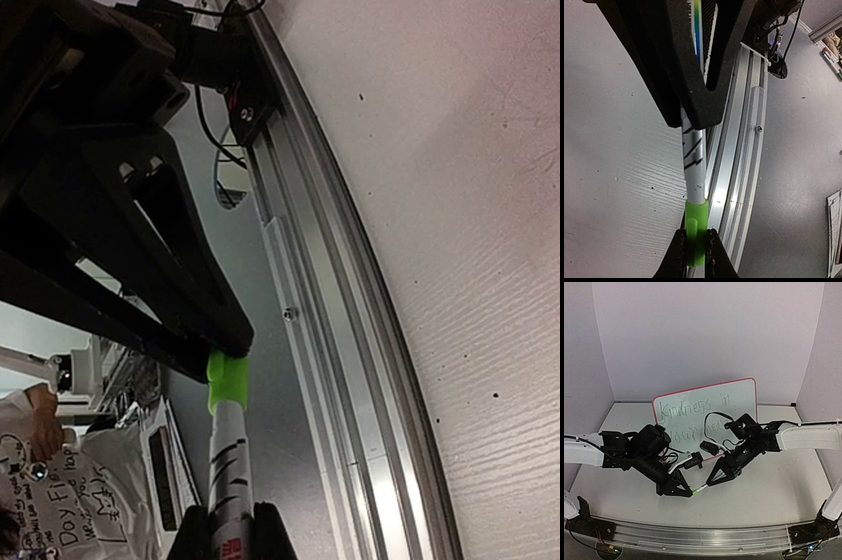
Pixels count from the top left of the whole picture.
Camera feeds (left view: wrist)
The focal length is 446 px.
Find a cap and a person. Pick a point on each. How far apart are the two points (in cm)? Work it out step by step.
Cap: pixel (227, 381), depth ~ 12.7 cm
Person: pixel (23, 489), depth ~ 82.7 cm
Gap in the image plane ~ 59.5 cm
Depth gap = 82.7 - 12.7 = 70.0 cm
Straight-line distance = sqrt(gap in the image plane**2 + depth gap**2) = sqrt(59.5**2 + 70.0**2) = 91.9 cm
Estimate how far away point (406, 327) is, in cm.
25.6
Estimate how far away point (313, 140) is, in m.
0.34
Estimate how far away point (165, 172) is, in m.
0.14
